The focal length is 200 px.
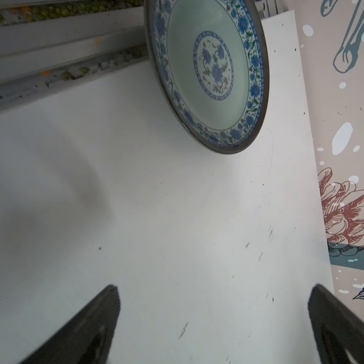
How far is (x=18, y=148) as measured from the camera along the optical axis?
0.352ft

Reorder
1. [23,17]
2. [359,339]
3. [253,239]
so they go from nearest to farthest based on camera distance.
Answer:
1. [359,339]
2. [23,17]
3. [253,239]

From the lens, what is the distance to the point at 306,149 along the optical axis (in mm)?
348

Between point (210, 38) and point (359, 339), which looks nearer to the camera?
point (359, 339)

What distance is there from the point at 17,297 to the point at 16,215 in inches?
1.44

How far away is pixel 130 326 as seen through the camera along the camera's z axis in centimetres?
14.9

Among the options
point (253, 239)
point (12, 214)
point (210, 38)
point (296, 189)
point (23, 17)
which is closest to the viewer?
point (12, 214)

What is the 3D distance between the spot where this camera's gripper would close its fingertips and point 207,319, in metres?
0.13

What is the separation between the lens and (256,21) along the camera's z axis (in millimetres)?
192

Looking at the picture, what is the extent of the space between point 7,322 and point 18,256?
28mm

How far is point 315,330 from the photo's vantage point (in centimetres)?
8.4

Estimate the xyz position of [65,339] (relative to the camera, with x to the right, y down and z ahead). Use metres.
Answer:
(-0.036, 0.046, 0.072)

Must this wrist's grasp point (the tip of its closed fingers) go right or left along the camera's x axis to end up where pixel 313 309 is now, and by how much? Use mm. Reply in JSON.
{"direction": "right", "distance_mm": 45}

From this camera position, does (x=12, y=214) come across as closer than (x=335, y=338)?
No

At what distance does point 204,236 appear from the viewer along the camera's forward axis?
0.620 ft

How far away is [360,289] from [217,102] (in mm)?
678

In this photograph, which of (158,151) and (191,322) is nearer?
(158,151)

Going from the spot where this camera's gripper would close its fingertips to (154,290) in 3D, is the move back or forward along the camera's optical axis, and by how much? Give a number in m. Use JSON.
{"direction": "forward", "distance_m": 0.065}

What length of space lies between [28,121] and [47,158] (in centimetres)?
1.8

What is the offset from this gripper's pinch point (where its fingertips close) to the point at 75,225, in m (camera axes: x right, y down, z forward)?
(-0.071, -0.026, 0.030)

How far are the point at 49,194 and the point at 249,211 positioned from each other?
193 millimetres

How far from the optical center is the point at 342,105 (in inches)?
12.49

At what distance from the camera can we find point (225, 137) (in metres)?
0.19

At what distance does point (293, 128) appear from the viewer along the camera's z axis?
30.5 cm

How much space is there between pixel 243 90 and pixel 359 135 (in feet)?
0.92

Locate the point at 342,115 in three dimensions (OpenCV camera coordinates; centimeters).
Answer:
(28.9, -11.2, 32.4)

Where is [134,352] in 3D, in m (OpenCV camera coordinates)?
(-0.032, 0.111, 0.152)
